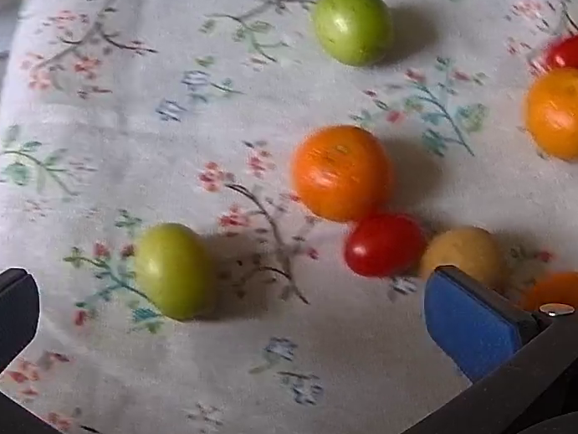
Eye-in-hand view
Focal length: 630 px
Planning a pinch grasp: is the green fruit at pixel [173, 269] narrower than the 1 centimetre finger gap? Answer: no
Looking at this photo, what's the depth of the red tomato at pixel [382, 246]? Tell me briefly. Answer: Maybe 19 centimetres.
